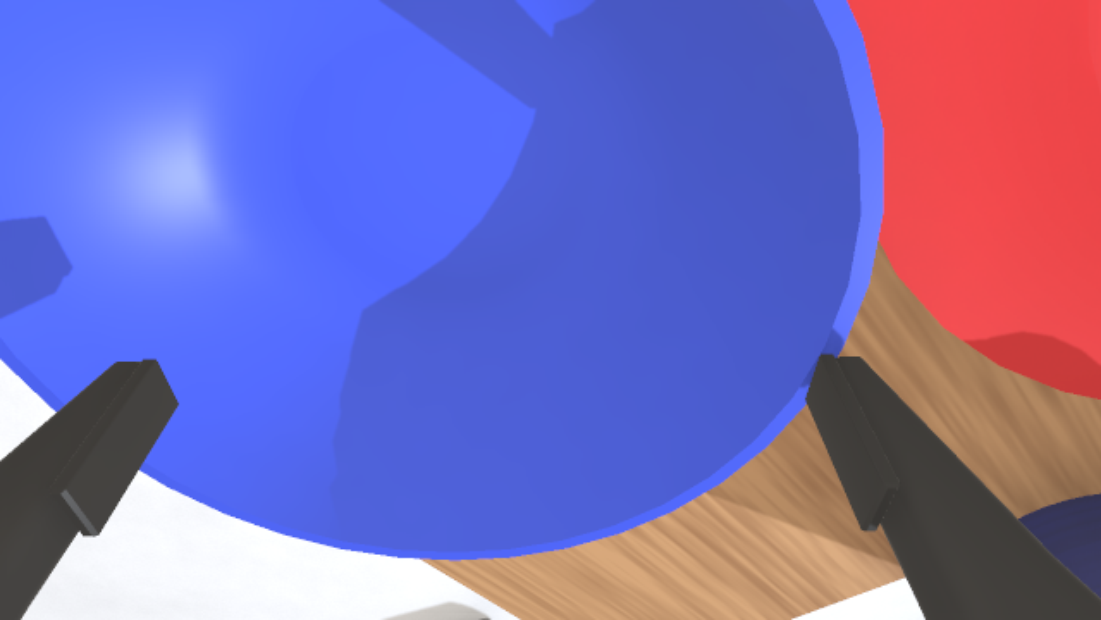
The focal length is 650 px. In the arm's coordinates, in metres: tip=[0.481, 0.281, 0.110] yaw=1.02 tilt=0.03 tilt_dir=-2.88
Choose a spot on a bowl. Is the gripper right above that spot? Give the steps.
Bowl: at (439, 247)
Where the gripper would land: (508, 245)
Gap right in the image ≈ -0.015 m
Gap up in the image ≈ 0.000 m
Image right, in the arm's axes = (cos(yaw), sin(yaw)) = (cos(1.02), sin(1.02)) = (0.523, 0.852)
Image up, in the arm's axes = (-sin(yaw), cos(yaw)) = (-0.852, 0.523)
Move = gap right × image right + gap up × image up = -0.015 × (0.523, 0.852) + 0.000 × (-0.852, 0.523) = (-0.008, -0.013) m
Goal = tip + move = (0.481, 0.281) + (-0.008, -0.013) = (0.473, 0.268) m
Distance to move = √((-0.008)² + (-0.013)²) = 0.015 m
Lined up (within 0.02 m)? 0.015 < 0.02, so yes
